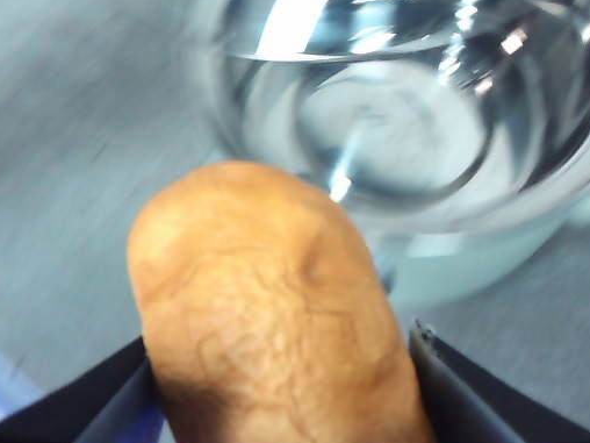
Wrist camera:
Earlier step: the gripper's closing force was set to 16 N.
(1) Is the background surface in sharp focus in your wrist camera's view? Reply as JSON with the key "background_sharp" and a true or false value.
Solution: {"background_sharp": false}
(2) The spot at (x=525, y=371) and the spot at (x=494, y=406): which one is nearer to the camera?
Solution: spot at (x=494, y=406)
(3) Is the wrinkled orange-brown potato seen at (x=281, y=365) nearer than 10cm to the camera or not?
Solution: yes
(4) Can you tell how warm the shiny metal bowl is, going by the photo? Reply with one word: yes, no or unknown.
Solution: Unknown
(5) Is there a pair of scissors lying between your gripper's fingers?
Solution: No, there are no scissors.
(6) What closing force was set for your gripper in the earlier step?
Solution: The closing force was set to 16 N.
